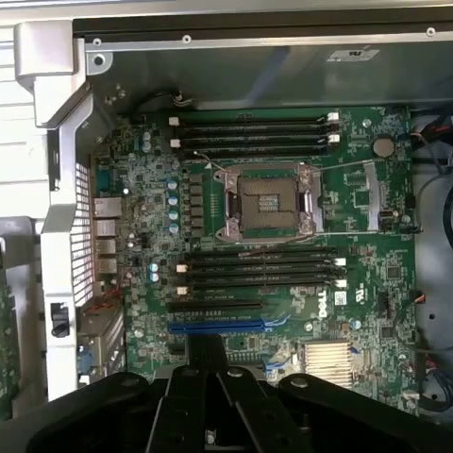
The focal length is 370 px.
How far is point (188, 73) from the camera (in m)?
0.260
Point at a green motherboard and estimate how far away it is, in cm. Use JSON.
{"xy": [263, 233], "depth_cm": 35.7}
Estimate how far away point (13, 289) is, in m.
0.376
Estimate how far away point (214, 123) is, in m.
0.353
